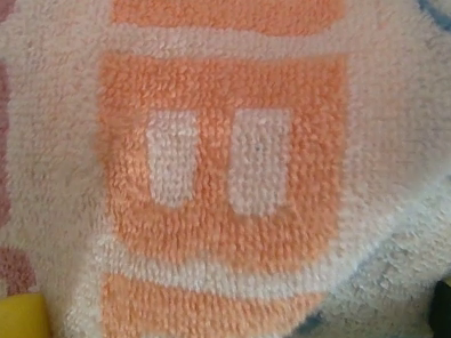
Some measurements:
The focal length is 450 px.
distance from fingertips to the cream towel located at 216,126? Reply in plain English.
From the fingertips, the distance to the cream towel located at 216,126 comes to 4.0cm.
